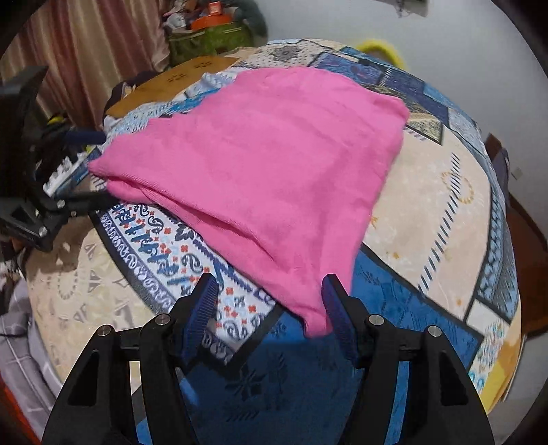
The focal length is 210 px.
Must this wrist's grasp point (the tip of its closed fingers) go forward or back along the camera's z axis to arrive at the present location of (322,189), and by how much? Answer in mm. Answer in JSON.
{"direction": "forward", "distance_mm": 41}

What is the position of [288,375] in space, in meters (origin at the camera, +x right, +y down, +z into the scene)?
(0.012, 0.086, 0.100)

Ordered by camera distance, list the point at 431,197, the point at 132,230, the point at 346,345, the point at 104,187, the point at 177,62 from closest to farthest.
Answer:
the point at 346,345 < the point at 132,230 < the point at 104,187 < the point at 431,197 < the point at 177,62

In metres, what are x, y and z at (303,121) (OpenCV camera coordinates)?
(0.041, -0.121, 0.218)

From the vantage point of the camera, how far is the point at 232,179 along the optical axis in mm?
159

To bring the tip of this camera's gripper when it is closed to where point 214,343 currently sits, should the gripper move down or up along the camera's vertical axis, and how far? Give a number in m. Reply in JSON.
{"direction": "down", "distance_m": 0.029}

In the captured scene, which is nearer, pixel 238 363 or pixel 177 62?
pixel 238 363

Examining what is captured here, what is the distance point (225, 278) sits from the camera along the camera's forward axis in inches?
5.00

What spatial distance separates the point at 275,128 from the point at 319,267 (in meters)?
0.150

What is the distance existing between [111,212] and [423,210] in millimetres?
288

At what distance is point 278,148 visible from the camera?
18.8cm

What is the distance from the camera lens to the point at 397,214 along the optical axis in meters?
0.177

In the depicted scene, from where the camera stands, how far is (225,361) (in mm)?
99

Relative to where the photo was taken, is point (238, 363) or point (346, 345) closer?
point (346, 345)

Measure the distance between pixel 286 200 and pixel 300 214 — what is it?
0.016m

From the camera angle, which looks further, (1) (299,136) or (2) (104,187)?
(1) (299,136)

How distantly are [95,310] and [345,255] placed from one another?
6.98 inches

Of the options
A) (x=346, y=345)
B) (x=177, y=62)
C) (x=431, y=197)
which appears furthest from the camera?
(x=177, y=62)

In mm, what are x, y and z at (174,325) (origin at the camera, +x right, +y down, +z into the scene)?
(-35, 37, 67)

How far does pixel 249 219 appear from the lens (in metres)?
0.136

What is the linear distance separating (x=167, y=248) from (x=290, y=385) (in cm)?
11.4

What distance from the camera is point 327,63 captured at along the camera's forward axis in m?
0.456

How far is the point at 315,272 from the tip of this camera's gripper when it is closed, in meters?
0.030

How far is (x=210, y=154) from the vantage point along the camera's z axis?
0.567 ft

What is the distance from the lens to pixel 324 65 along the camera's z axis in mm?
453

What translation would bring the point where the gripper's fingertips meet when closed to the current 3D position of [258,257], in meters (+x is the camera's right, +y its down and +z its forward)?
(-0.007, -0.018, 0.001)

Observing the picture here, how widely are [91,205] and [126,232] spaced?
4.1 cm
